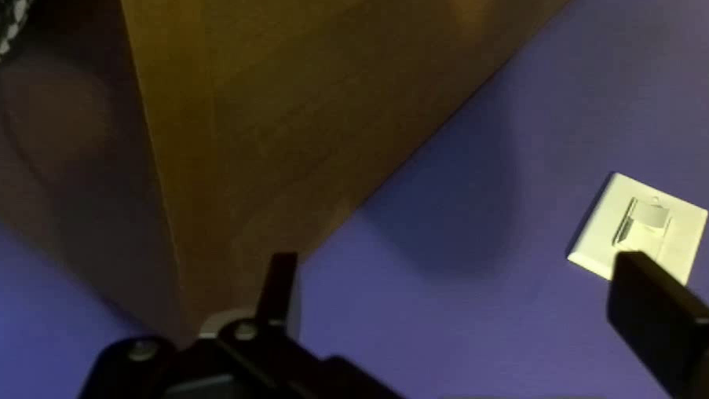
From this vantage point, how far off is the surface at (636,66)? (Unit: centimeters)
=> 65.3cm
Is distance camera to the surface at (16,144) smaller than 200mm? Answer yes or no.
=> no
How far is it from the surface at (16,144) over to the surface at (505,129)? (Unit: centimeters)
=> 40.3cm
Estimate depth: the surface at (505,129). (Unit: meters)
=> 0.541m
